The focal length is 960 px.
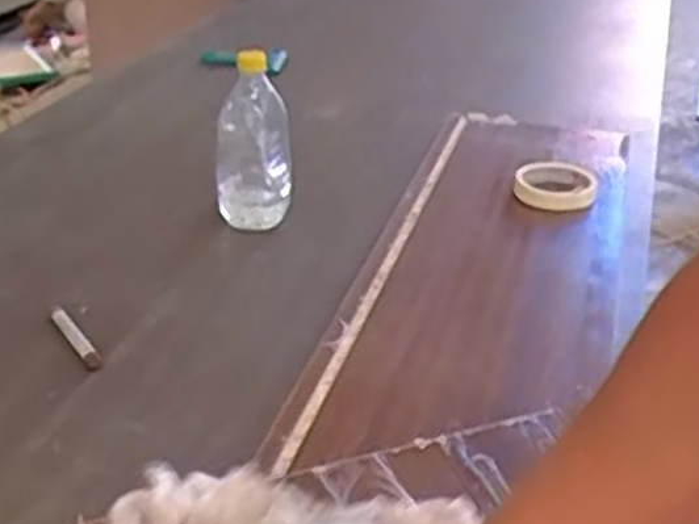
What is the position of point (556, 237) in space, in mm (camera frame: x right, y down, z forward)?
(221, -27, 1031)

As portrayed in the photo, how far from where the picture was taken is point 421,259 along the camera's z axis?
98.6cm

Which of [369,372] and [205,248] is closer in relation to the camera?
[369,372]

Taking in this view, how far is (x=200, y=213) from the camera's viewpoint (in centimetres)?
105.4

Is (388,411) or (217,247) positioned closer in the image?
(388,411)

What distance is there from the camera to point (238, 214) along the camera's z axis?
1033mm

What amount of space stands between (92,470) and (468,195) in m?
0.571

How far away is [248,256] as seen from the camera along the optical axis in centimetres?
103.0

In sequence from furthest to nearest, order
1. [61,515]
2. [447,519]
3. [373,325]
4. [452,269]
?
[452,269] → [373,325] → [61,515] → [447,519]

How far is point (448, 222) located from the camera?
1.063m

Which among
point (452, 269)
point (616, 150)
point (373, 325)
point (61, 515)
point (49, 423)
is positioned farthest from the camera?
point (616, 150)

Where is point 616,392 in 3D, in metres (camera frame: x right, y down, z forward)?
(0.128, 0.062, 0.465)

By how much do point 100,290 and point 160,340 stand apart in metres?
0.091

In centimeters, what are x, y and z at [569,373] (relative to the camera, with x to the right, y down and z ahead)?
(18.6, 9.4, 81.8)

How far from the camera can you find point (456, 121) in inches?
52.10

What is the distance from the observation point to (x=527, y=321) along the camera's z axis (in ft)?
2.904

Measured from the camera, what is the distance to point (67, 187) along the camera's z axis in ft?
3.630

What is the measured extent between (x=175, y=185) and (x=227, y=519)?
0.561 metres

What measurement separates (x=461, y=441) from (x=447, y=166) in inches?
21.27

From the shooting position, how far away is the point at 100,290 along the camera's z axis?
901mm

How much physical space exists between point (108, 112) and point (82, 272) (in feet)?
1.676

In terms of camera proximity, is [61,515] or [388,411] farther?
[388,411]

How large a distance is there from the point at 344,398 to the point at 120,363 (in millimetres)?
201
